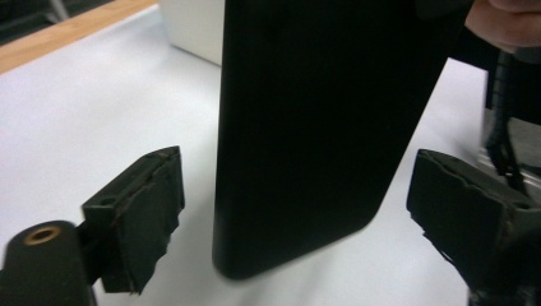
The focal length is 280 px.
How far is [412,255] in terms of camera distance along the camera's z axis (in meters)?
0.218

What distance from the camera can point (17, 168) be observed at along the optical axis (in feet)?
0.780

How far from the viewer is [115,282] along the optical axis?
0.065 meters

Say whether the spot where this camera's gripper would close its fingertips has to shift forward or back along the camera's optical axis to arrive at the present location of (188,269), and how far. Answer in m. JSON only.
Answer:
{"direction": "forward", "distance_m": 0.084}

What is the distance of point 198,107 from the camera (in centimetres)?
30.4

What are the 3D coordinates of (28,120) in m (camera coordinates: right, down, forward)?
(-0.240, -0.033, 0.273)

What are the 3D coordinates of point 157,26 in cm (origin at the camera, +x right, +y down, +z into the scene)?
(-16.6, -18.8, 40.6)

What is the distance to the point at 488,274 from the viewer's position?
0.224 ft

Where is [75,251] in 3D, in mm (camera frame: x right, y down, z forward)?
(-39, 20, 55)

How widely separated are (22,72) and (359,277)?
414 millimetres

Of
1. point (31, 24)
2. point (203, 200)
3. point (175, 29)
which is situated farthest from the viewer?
point (31, 24)

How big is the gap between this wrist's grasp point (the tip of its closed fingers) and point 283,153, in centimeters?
2.8

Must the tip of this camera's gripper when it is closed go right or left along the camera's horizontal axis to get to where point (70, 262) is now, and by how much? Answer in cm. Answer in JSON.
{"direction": "left", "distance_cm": 4.8}

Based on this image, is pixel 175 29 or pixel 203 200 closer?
pixel 203 200

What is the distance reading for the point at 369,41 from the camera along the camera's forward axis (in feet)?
0.226

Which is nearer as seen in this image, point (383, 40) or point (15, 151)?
point (383, 40)

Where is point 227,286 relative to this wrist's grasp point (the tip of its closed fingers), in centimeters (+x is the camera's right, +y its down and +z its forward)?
(-4.0, 8.6, 8.0)

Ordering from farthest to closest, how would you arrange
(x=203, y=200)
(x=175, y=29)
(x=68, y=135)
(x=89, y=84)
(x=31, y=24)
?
1. (x=31, y=24)
2. (x=175, y=29)
3. (x=89, y=84)
4. (x=68, y=135)
5. (x=203, y=200)

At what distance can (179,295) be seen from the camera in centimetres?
18.7

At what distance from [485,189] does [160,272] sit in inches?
7.74

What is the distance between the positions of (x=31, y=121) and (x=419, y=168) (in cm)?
34.1

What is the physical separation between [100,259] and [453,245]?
93 millimetres

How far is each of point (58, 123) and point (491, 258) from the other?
34.1cm

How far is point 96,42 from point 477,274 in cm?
45.0

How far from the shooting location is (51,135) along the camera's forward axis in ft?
0.863

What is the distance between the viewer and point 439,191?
3.29 inches
